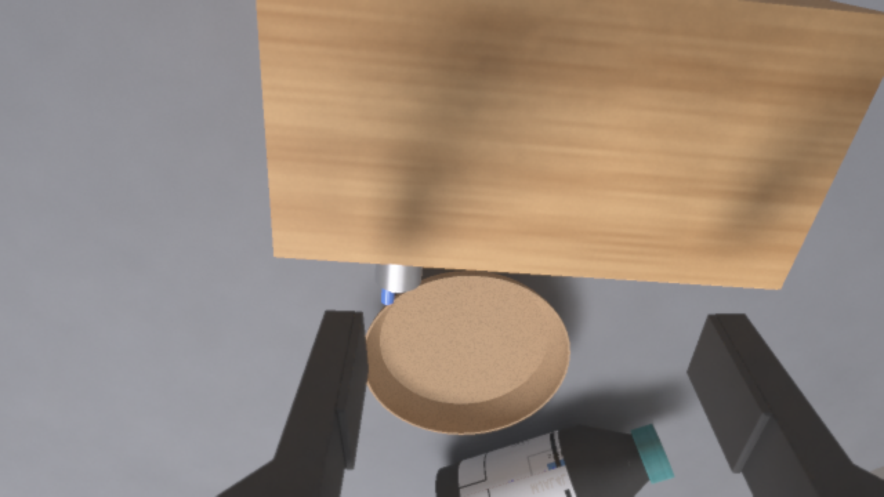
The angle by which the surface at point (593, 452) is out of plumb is 13 degrees.
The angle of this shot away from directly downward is 31 degrees.
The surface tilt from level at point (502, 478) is 76 degrees.
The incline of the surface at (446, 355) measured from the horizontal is 0 degrees.
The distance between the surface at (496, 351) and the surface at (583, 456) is 0.07 meters.
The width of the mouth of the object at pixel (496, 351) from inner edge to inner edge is 0.10 meters.
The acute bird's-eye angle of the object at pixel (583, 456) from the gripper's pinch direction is 24 degrees.
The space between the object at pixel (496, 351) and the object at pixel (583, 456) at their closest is 0.02 meters.
